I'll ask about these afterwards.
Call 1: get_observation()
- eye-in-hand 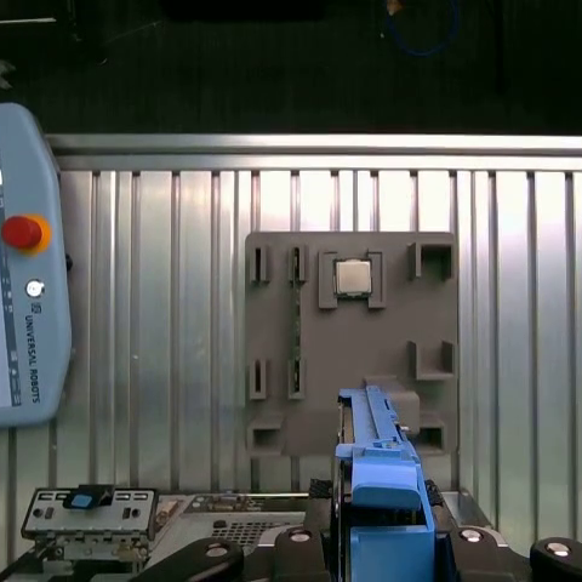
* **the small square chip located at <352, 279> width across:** 32 millimetres
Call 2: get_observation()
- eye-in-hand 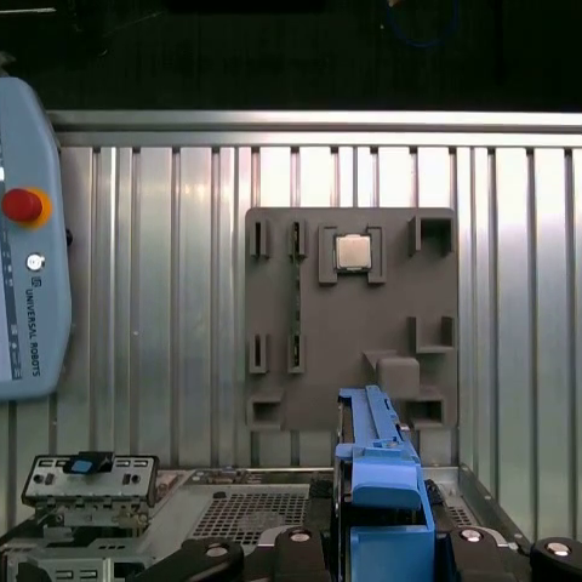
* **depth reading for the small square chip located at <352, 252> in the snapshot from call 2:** 457 millimetres
